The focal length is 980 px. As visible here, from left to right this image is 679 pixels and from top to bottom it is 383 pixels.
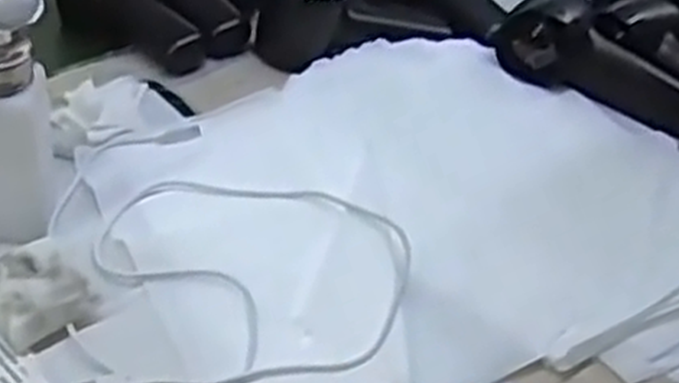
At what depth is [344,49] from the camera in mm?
776

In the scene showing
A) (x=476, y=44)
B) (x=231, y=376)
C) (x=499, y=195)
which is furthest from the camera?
(x=476, y=44)

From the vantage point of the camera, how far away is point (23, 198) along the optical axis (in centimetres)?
56.4

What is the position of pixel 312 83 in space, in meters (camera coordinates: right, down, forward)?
(-0.021, -0.081, 0.742)

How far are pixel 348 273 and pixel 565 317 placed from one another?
0.125 metres

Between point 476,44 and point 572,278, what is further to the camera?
point 476,44

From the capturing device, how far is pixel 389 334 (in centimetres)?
56.7

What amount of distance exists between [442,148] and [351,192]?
81 millimetres

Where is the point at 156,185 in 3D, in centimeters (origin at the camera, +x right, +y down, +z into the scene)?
(-12.1, -0.4, 64.1)

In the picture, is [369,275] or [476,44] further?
[476,44]

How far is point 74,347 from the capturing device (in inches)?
20.75

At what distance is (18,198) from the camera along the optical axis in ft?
1.847

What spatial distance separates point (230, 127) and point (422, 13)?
0.230 metres

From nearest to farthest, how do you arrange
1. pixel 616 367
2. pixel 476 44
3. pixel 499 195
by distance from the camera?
pixel 616 367, pixel 499 195, pixel 476 44

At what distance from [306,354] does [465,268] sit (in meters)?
0.121

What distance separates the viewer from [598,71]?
2.512 feet

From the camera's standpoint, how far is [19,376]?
0.503 m

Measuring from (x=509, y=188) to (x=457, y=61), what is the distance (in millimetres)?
140

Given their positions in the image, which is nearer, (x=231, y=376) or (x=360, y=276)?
(x=231, y=376)

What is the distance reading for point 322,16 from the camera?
2.503 ft

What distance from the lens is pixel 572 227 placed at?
25.63 inches

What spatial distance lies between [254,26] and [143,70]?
0.096 m

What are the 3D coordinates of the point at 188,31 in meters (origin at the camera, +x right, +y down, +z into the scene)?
(-0.116, -0.123, 0.748)
